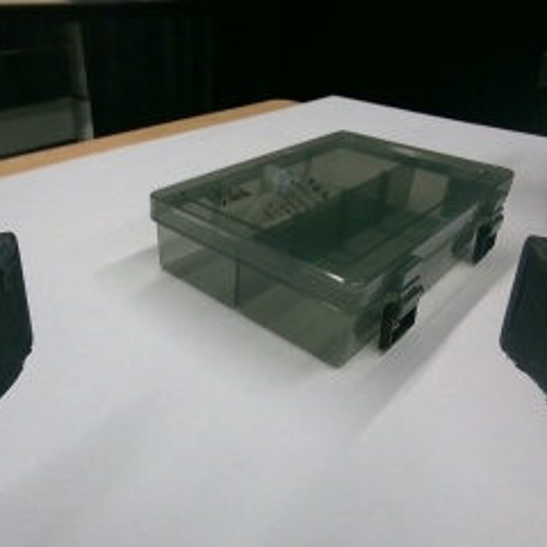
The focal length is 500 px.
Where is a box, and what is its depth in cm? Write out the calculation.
Position in the image: (333, 233)
Opposite edges: (151, 202), (446, 273)
Size in the image = sqrt((446 - 151)^2 + (273 - 202)^2) = 303 px
Physical size: about 17.2 cm
Depth = focal length * physical size / size in the image = 500 * 17.2 / 303 = 28.4 cm
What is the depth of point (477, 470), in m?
0.178
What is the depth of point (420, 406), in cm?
20.6
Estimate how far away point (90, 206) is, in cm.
36.9
